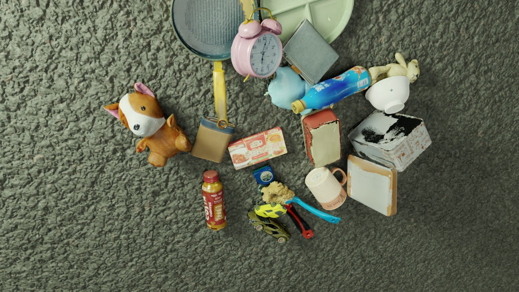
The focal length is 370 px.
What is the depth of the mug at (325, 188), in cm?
109.0
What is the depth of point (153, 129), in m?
0.82
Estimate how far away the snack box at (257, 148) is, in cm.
101.7
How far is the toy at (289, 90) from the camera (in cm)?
95.6
